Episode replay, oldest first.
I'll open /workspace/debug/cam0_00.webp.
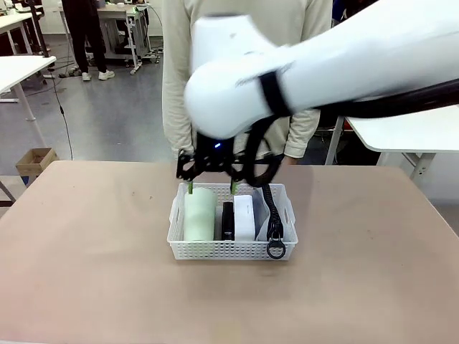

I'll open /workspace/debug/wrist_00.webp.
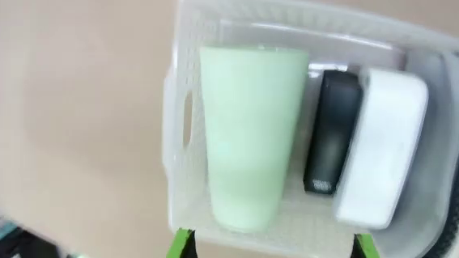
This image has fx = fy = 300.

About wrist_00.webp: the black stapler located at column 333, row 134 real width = 3.3 cm
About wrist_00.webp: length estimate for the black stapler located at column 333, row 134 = 10.8 cm
